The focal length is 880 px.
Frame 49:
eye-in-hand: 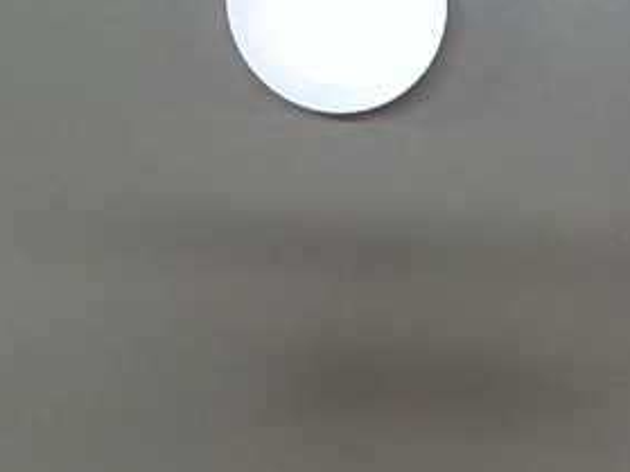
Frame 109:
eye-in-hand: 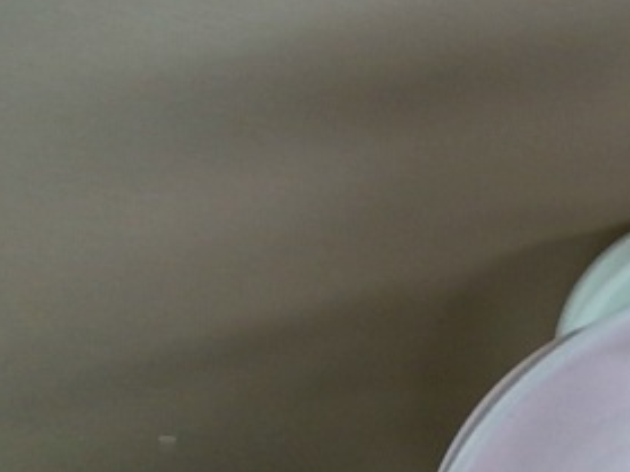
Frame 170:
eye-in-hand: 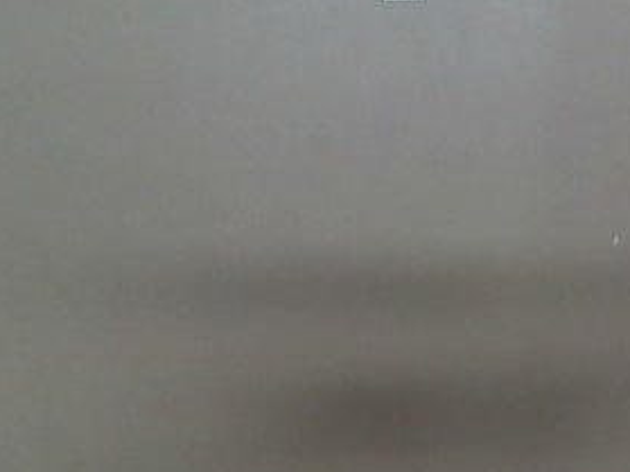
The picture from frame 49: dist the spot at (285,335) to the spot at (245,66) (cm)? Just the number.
16.8
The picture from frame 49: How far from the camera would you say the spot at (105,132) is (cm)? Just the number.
55.7
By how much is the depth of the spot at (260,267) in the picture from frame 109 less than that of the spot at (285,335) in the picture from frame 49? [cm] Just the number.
28.4
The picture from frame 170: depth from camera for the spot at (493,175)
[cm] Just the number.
52.9
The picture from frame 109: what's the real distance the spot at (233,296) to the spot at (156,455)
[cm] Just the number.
6.3
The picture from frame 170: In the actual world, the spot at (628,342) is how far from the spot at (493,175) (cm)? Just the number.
13.8
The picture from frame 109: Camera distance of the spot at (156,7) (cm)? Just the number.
26.1
